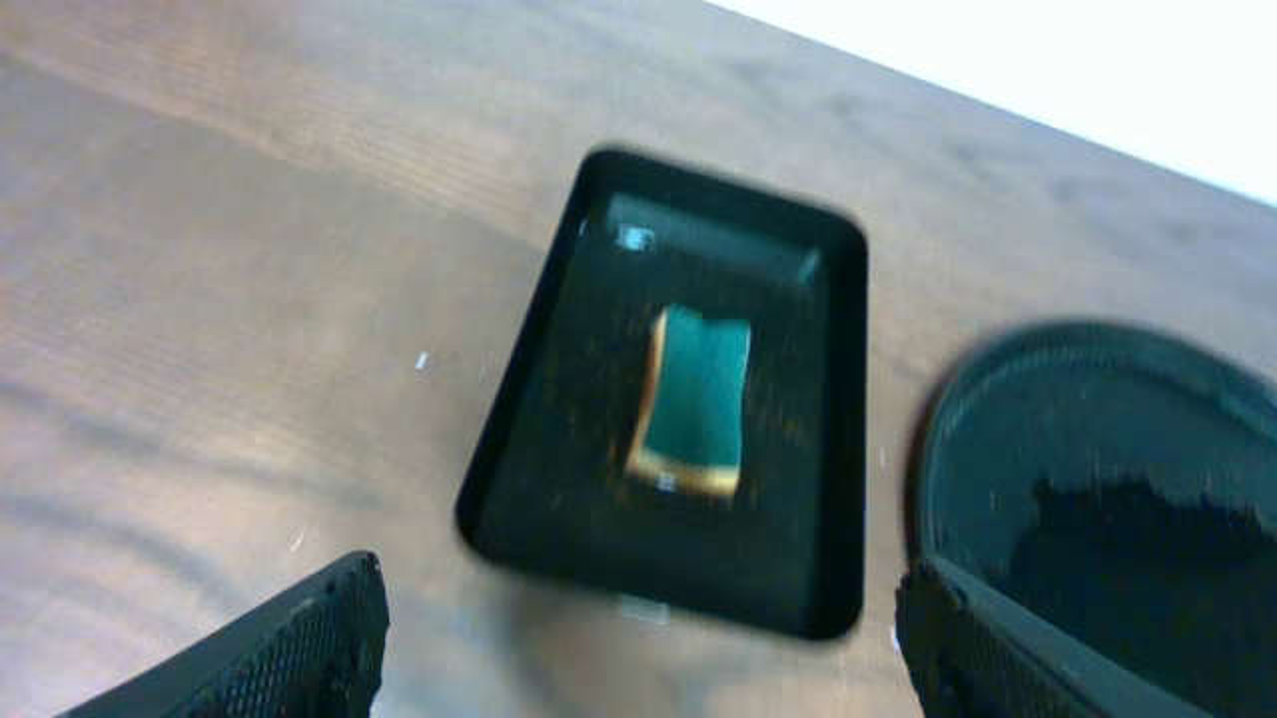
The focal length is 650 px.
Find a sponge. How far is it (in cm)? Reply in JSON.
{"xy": [685, 447], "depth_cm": 32.2}
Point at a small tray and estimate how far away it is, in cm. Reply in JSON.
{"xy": [675, 238], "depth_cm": 42.4}
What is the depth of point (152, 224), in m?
0.360
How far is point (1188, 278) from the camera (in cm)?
51.1
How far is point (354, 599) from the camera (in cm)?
8.7
